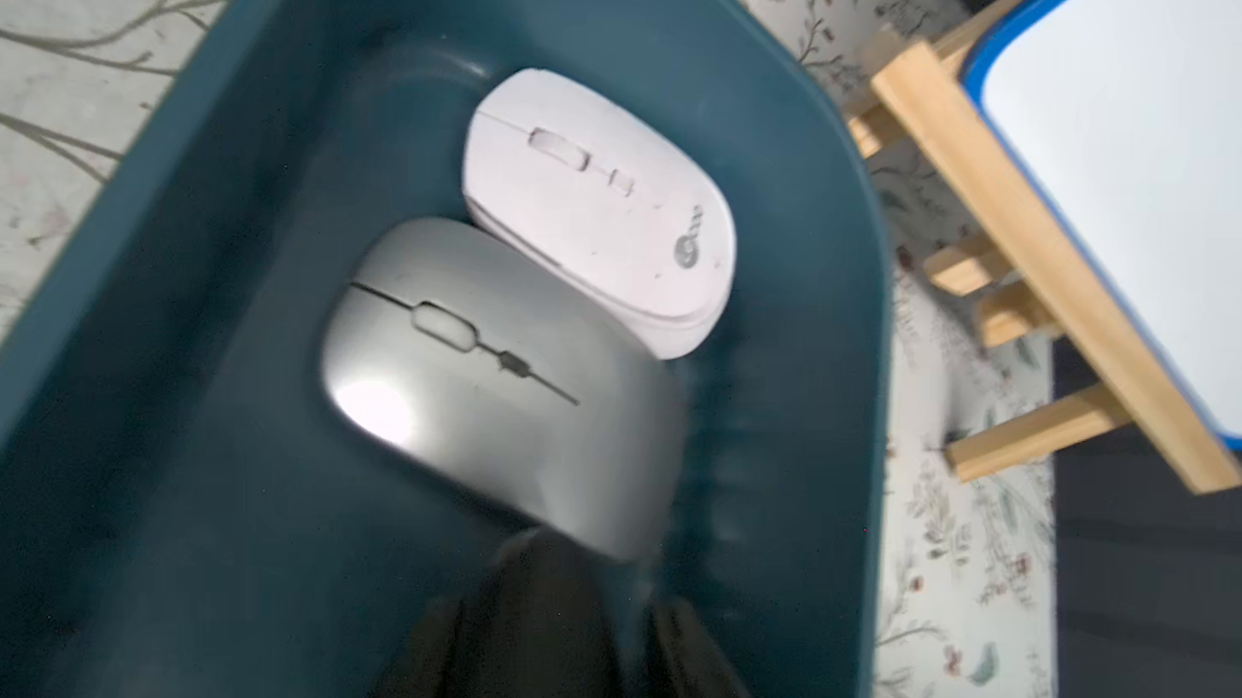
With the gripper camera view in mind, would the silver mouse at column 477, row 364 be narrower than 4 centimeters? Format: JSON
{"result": false}

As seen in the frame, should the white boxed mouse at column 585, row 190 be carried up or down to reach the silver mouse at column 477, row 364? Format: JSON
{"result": "down"}

